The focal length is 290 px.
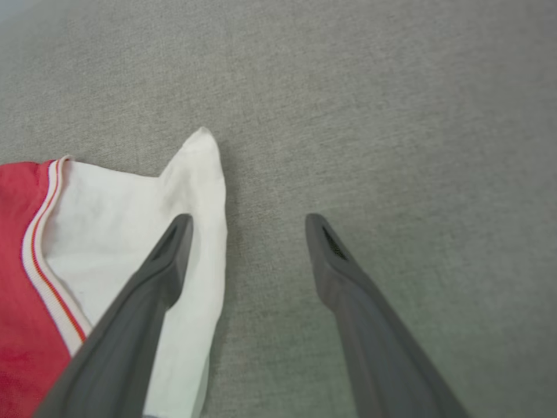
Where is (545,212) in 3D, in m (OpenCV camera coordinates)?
(0.119, 0.002, 0.136)

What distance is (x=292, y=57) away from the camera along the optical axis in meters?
0.171

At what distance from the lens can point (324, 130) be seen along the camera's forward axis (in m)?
0.155

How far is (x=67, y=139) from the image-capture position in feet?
0.573

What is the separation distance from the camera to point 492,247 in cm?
13.4

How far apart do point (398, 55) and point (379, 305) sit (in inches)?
5.88

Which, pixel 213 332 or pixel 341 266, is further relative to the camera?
pixel 213 332

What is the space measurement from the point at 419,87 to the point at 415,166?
46mm

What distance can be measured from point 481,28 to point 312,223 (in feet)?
0.528

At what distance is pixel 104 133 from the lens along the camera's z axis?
17.1 centimetres

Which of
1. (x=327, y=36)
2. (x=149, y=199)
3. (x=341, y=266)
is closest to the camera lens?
(x=341, y=266)

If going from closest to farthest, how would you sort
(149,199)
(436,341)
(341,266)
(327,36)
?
(341,266) → (436,341) → (149,199) → (327,36)

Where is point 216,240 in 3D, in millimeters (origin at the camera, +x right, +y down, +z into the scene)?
(-30, 15, 135)

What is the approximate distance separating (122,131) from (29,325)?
12.3 centimetres

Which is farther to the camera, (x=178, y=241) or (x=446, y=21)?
(x=446, y=21)

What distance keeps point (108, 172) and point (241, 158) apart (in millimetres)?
82

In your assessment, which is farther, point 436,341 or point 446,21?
point 446,21

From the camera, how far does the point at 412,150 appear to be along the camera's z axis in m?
0.149

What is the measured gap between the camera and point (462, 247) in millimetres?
135

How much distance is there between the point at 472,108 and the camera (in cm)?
15.2

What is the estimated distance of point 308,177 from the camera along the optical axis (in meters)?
0.149

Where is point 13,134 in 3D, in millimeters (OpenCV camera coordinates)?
(-198, -56, 185)

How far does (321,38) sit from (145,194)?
140 mm
